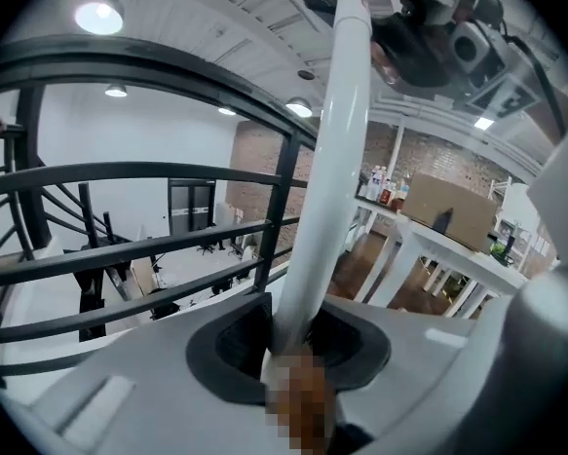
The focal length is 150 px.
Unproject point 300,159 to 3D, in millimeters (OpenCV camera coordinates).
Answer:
(466, -1907, 3854)

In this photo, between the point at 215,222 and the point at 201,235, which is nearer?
the point at 201,235

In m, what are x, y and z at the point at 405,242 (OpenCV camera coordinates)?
(0.356, 0.045, 0.359)

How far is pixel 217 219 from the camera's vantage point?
21.345ft

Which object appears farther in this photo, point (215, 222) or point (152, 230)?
point (215, 222)

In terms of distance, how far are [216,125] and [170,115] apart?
1.72 meters

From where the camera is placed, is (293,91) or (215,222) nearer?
(293,91)

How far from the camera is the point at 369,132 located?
2668 mm

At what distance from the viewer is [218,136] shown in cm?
482.9

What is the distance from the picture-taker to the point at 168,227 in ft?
15.69

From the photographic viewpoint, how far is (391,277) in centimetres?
39.0

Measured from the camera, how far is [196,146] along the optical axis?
4352mm

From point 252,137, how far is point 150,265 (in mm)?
5337

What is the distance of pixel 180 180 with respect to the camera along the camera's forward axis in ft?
15.20

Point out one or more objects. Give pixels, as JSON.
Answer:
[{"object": "smooth white pole", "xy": [332, 164]}]

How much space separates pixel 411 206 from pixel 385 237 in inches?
123.55

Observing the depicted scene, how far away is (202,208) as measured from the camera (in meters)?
5.84

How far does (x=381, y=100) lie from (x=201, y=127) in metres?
5.38
